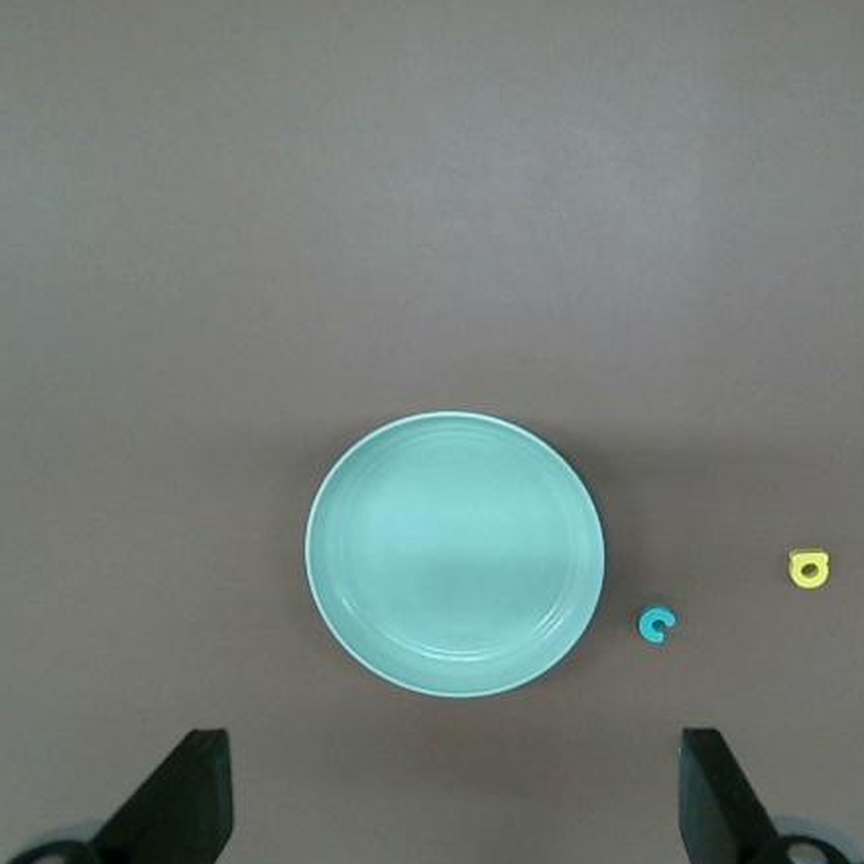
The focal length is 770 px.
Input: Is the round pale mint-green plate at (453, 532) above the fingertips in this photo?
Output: Yes.
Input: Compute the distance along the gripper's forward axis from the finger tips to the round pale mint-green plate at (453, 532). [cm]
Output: 35.8 cm.
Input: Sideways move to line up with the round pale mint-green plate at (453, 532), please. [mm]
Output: 26 mm left.
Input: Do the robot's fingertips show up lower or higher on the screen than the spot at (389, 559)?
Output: Lower.
